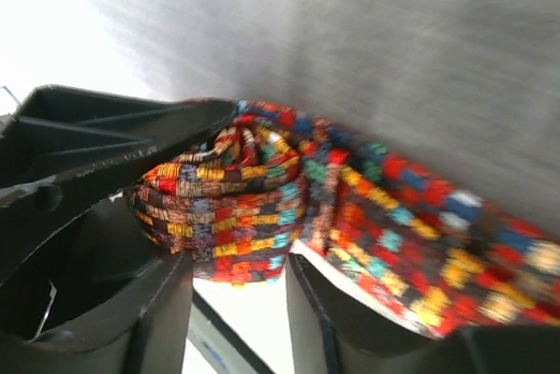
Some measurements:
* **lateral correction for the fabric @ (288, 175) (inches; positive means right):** 0.7
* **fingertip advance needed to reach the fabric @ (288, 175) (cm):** 1.8
